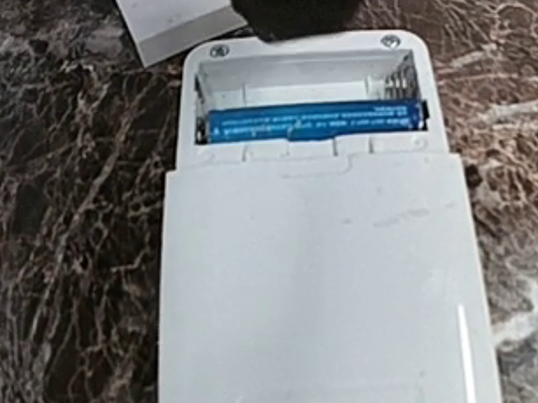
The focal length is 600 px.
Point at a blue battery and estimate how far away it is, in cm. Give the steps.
Position in the image: (300, 123)
Edge pixels: (206, 127), (423, 115)
Size in the image = sqrt((423 - 206)^2 + (127 - 115)^2) = 217 px
Real size ≈ 4.2 cm
Distance = focal length * real size / size in the image = 600 * 4.2 / 217 = 11.6 cm
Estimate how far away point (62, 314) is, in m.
0.113
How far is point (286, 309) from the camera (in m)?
0.095
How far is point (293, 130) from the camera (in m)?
0.109
